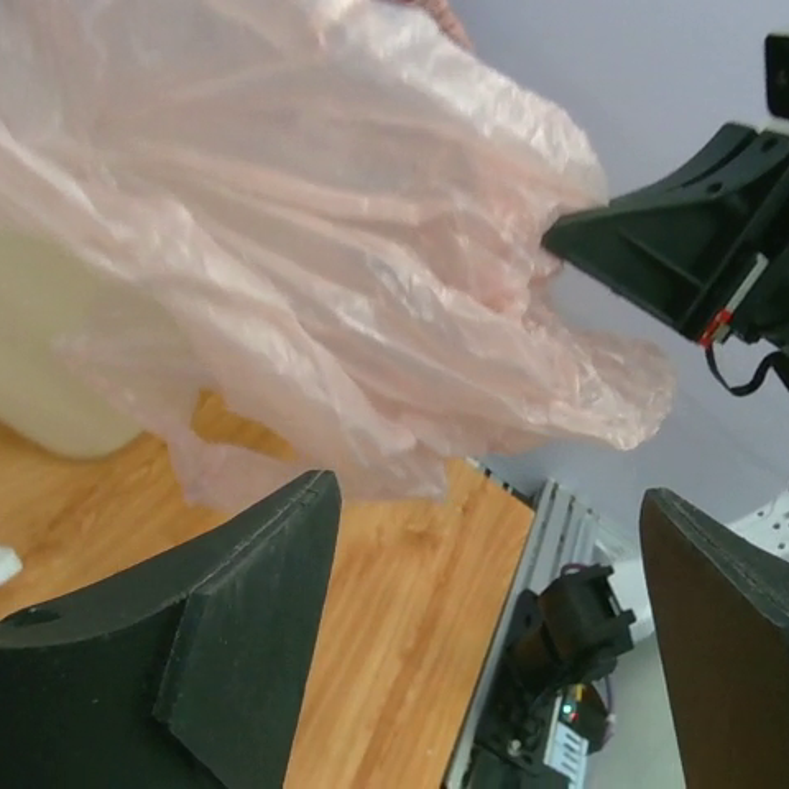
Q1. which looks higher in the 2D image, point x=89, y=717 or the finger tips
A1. the finger tips

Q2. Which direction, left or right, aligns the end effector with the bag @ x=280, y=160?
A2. left

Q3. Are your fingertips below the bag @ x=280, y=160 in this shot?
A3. yes

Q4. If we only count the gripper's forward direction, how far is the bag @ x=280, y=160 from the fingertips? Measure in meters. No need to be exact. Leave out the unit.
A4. 0.14

